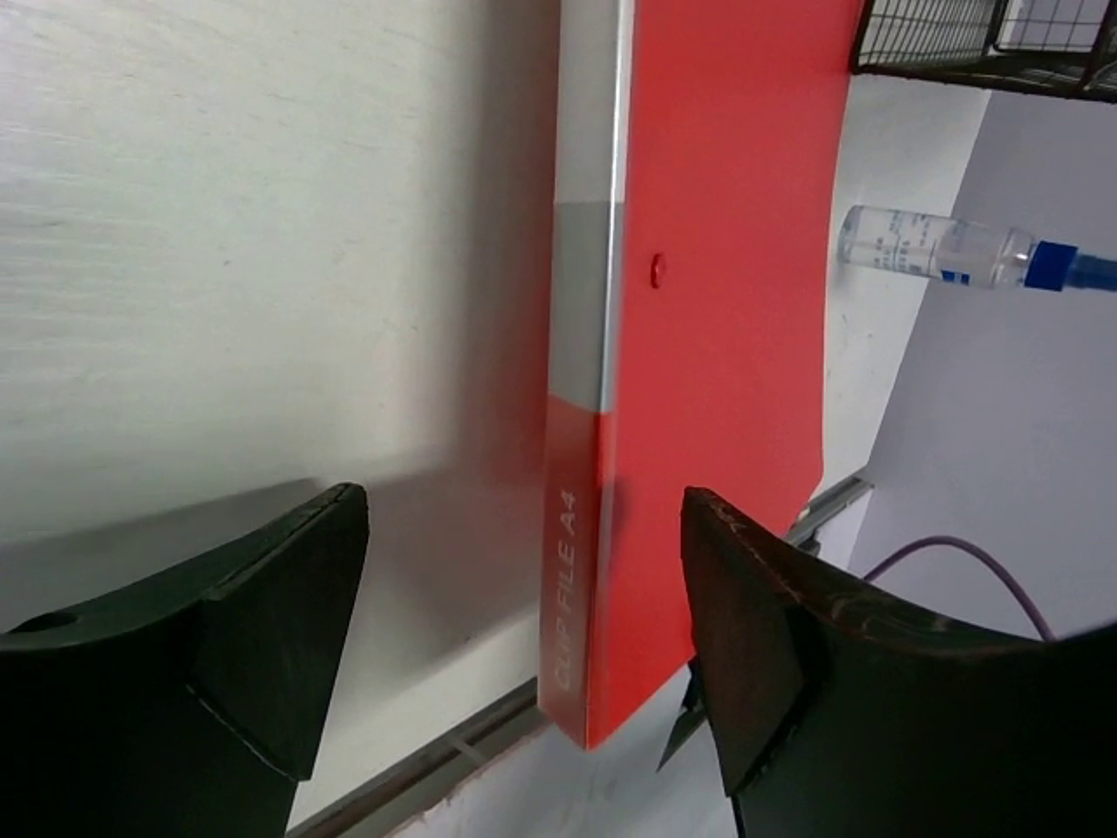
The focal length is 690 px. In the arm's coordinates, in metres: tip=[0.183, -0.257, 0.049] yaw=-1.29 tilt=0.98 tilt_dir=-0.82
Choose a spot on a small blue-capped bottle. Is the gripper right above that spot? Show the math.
Small blue-capped bottle: at (955, 252)
Where the gripper would land: (403, 449)
Gap right in the picture ≈ 0.306 m
Gap up in the picture ≈ -0.002 m
Picture right, in the arm's axes = (cos(yaw), sin(yaw)) = (cos(-1.29), sin(-1.29)) = (0.277, -0.961)
Picture up, in the arm's axes = (-sin(yaw), cos(yaw)) = (0.961, 0.277)
Move = gap right * picture right + gap up * picture up = 0.306 * (0.277, -0.961) + (-0.002) * (0.961, 0.277) = (0.083, -0.295) m
New position = tip + move = (0.183, -0.257) + (0.083, -0.295) = (0.266, -0.552) m
Distance to move = sqrt(0.083^2 + (-0.295)^2) = 0.306 m
Lined up (within 0.02 m)? 0.306 >= 0.02, so no
